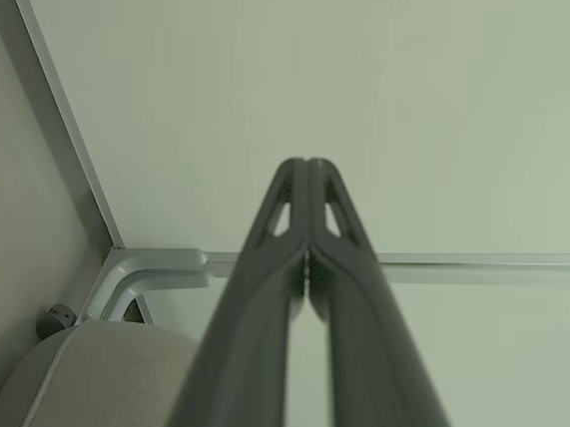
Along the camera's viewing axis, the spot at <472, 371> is 1022 mm out.
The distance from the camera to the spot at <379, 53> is 670 mm.
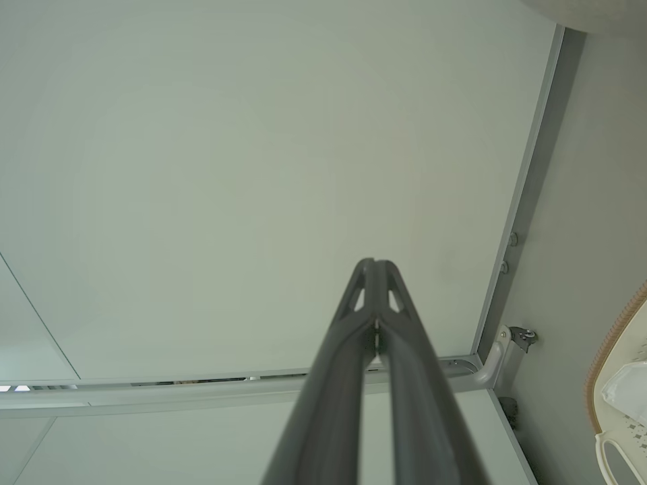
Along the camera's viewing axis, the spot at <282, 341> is 953 mm out.
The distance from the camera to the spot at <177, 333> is 922 mm.
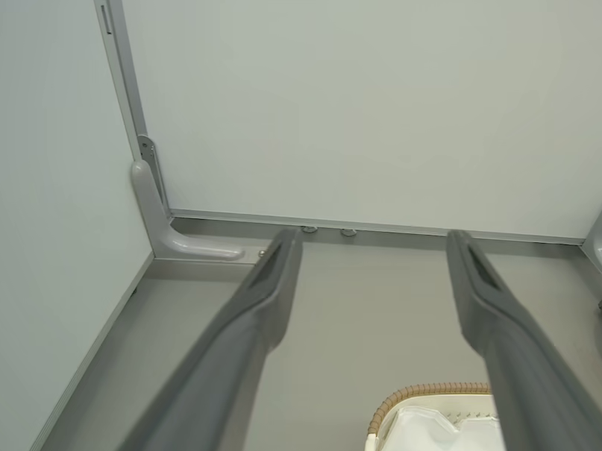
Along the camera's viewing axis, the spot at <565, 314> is 684 mm out.
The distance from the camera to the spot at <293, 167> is 770 mm.
